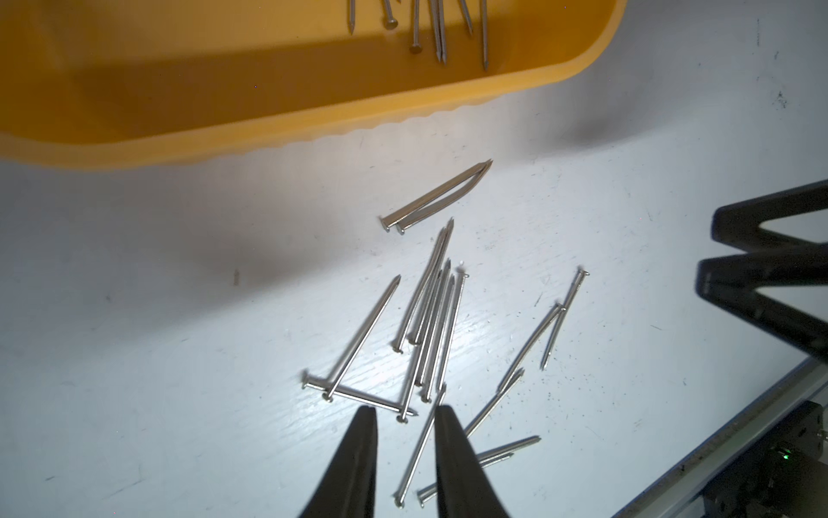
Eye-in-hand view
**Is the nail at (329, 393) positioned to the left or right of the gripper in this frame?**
left

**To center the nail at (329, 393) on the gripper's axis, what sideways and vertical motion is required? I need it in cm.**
left 4, down 5

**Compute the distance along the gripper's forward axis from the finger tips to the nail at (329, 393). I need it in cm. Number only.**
5

